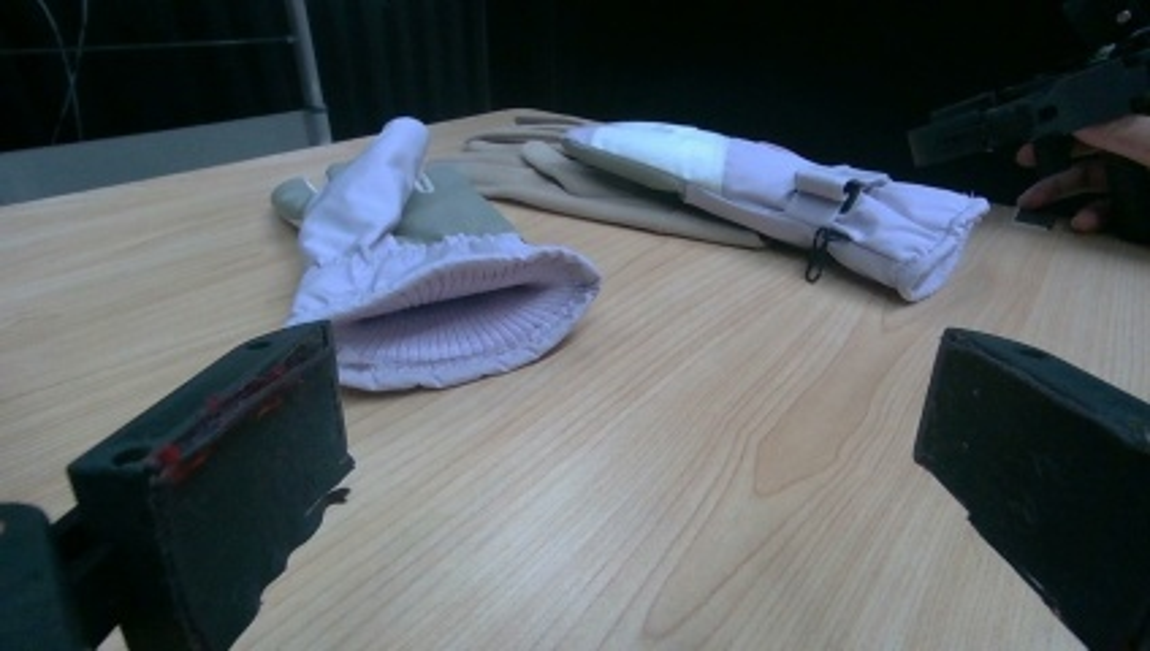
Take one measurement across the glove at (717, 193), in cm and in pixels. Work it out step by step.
True size: about 22.7 cm
Edges: (570, 156), (959, 255)
Size in the image = sqrt((959 - 570)^2 + (255 - 156)^2) = 401 px
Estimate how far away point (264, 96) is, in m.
1.260
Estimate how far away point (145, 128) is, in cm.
119.3
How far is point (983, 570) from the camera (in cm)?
15.6
